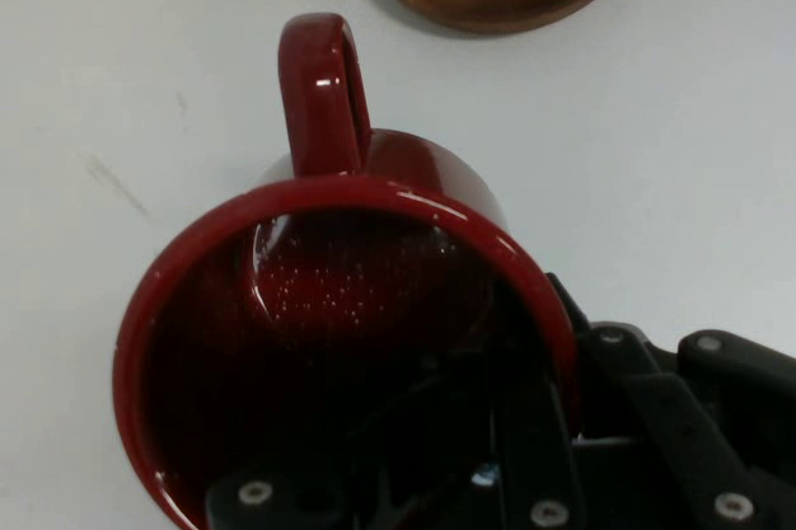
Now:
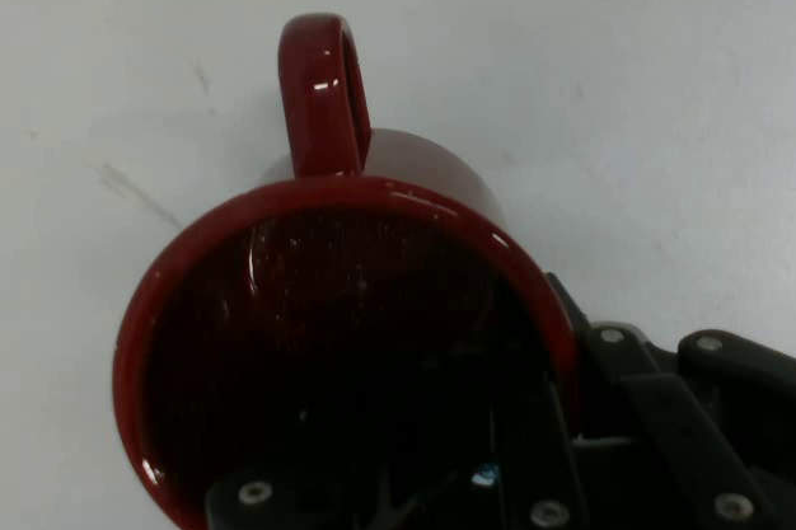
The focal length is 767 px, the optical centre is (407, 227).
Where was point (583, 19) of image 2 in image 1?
[467, 98]
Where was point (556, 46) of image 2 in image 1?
[446, 114]
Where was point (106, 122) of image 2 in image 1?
[101, 125]
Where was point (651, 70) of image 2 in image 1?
[509, 140]
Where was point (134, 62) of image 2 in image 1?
[132, 84]
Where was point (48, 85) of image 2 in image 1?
[61, 92]
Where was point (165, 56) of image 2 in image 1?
[157, 82]
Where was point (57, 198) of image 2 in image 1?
[51, 178]
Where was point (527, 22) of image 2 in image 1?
[428, 94]
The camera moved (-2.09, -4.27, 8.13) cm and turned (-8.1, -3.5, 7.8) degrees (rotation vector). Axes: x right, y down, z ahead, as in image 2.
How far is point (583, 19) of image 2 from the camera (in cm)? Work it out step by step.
In image 1: (467, 98)
Lens distortion: small
With the camera's turn undone = (467, 98) rotated by (8.1, 3.5, -7.8) degrees = (491, -29)
Disparity in x = 491 - 583 = -92 px
Pixels from centre = 491 - 407 = 84 px
Depth = (focal length * move right - pixels from centre * move ahead) / disparity = (767 * (-2.09) - 84 * 8.13) / (-92) = (-1603.03 - 682.92) / (-92) = -2285.95 / (-92) = 24.8 cm
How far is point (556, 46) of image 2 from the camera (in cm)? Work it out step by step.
In image 1: (446, 114)
Lens distortion: small
With the camera's turn undone = (446, 114) rotated by (8.1, 3.5, -7.8) degrees = (471, -8)
Disparity in x = 471 - 556 = -85 px
Pixels from centre = 471 - 407 = 64 px
Depth = (focal length * move right - pixels from centre * move ahead) / disparity = (767 * (-2.09) - 64 * 8.13) / (-85) = (-1603.03 - 520.32) / (-85) = -2123.35 / (-85) = 25.0 cm
